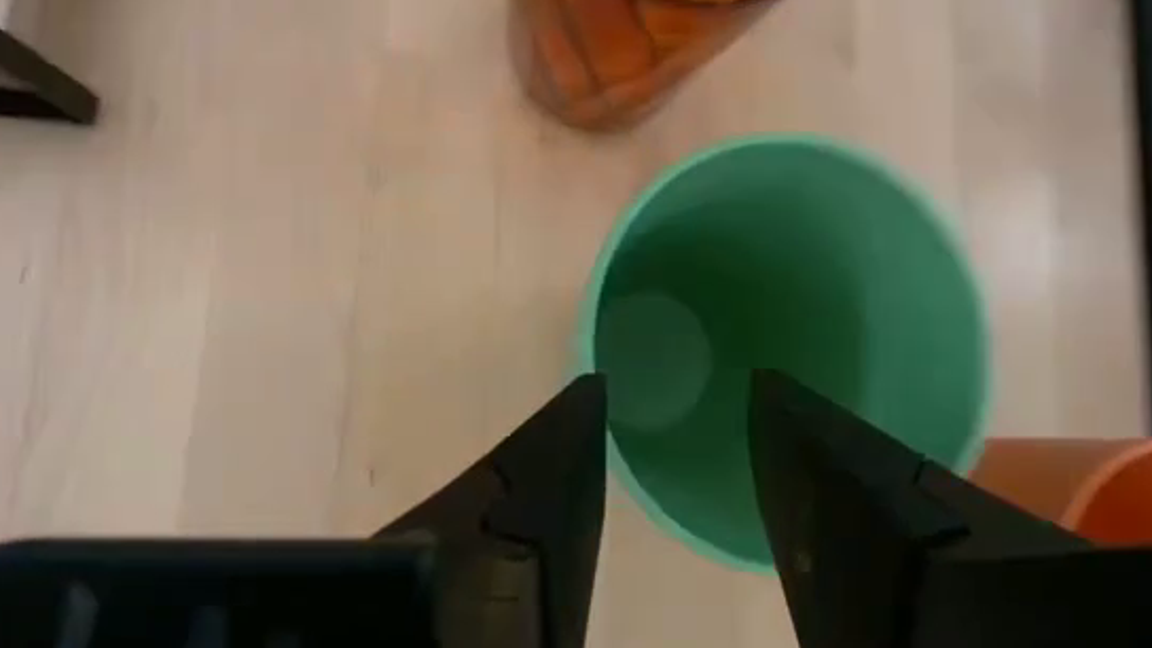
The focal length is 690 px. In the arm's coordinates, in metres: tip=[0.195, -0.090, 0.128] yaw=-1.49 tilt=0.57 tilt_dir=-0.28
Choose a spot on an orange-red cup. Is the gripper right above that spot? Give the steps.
Orange-red cup: pixel (1129, 490)
Spot straight below the gripper: (544, 403)
Gap right in the picture ≈ 0.169 m
Gap up in the picture ≈ -0.028 m
Picture right, in the arm's axes = (cos(yaw), sin(yaw)) = (cos(-1.49), sin(-1.49)) = (0.081, -0.997)
Picture up, in the arm's axes = (-sin(yaw), cos(yaw)) = (0.997, 0.081)
Move = gap right × picture right + gap up × picture up = 0.169 × (0.081, -0.997) + (-0.028) × (0.997, 0.081) = (-0.014, -0.171) m
New position = tip + move = (0.195, -0.090) + (-0.014, -0.171) = (0.181, -0.261) m
Distance to move = √((-0.014)² + (-0.171)²) = 0.172 m
Lined up (within 0.02 m)? 0.172 ≥ 0.02, so no
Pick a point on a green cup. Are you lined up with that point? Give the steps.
Green cup: pixel (780, 265)
Spot straight below the gripper: (544, 403)
Gap right in the picture ≈ 0.058 m
Gap up in the picture ≈ 0.038 m
Picture right, in the arm's axes = (cos(yaw), sin(yaw)) = (cos(-1.49), sin(-1.49)) = (0.081, -0.997)
Picture up, in the arm's axes = (-sin(yaw), cos(yaw)) = (0.997, 0.081)
Move = gap right × picture right + gap up × picture up = 0.058 × (0.081, -0.997) + 0.038 × (0.997, 0.081) = (0.043, -0.055) m
New position = tip + move = (0.195, -0.090) + (0.043, -0.055) = (0.238, -0.145) m
Distance to move = √(0.043² + (-0.055)²) = 0.070 m
Lined up (within 0.02 m)? 0.070 ≥ 0.02, so no
